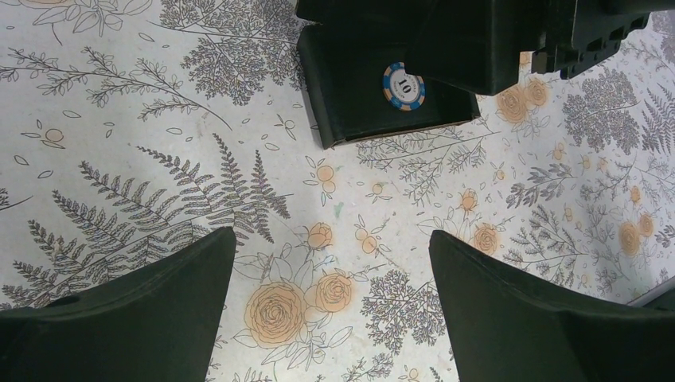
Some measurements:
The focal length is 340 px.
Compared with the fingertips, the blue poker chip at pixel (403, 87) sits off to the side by 53 mm to the right.
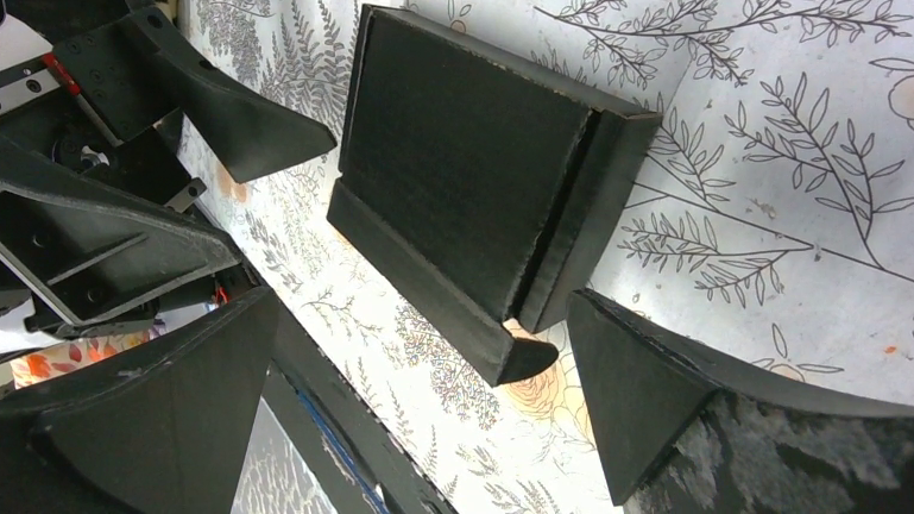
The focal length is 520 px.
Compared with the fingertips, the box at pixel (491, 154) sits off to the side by 23 mm to the right.
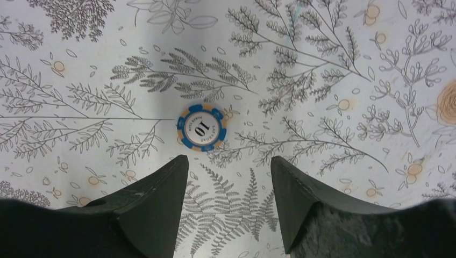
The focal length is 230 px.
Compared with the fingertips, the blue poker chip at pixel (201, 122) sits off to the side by 22 mm to the left.
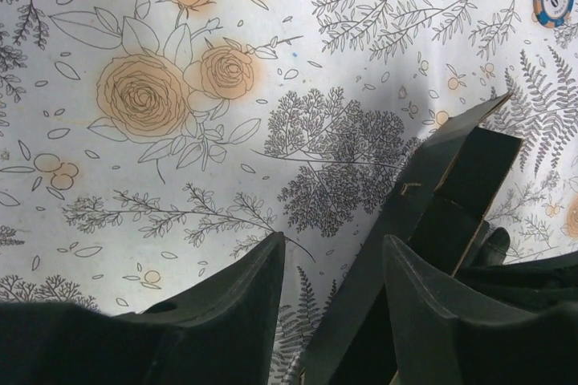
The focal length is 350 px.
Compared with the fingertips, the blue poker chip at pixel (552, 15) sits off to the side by 161 mm to the right.
